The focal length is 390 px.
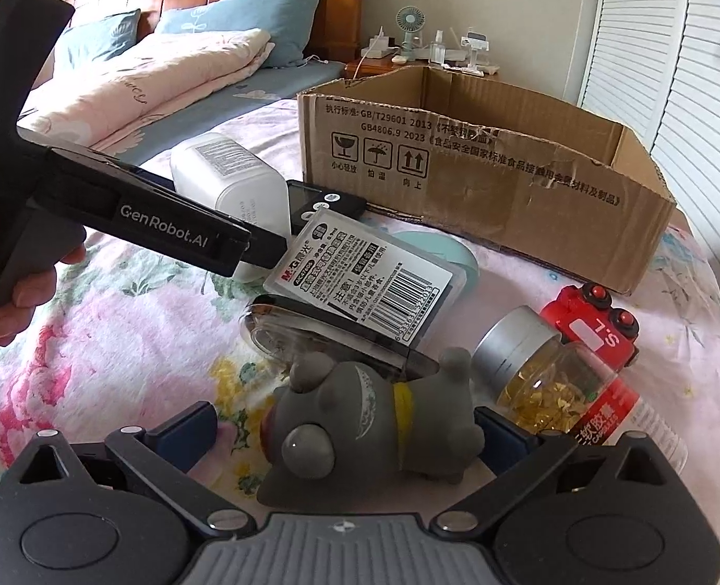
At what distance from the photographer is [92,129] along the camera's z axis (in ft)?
1.883

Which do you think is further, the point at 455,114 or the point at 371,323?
the point at 455,114

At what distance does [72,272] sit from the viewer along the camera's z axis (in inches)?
8.42

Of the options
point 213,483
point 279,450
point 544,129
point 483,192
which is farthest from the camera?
point 544,129

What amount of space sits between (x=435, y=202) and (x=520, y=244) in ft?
0.202

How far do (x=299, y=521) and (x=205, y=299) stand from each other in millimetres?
167

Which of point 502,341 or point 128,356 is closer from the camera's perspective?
point 502,341

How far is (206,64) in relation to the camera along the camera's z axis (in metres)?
0.825

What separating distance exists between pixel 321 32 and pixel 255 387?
1.390 m

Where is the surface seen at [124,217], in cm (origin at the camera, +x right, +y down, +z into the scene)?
(-7.8, -2.6, 11.2)

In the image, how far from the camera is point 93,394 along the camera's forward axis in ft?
0.487

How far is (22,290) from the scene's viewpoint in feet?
0.400

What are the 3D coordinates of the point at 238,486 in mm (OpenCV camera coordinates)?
(-45, 72, 126)

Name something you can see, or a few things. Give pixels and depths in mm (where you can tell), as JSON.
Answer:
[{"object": "red toy car", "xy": [597, 325], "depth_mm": 159}, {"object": "teal disc", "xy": [456, 260]}, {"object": "grey rubber animal toy", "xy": [373, 425], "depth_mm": 102}, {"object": "white bottle", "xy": [224, 179], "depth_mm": 176}, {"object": "silver cap", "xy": [512, 348], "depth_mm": 135}, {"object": "labelled clear case", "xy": [368, 273]}]

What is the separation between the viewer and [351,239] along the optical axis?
0.638 ft

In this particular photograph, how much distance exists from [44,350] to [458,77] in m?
0.469

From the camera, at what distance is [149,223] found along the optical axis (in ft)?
0.383

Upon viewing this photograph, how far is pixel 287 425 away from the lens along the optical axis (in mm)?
107
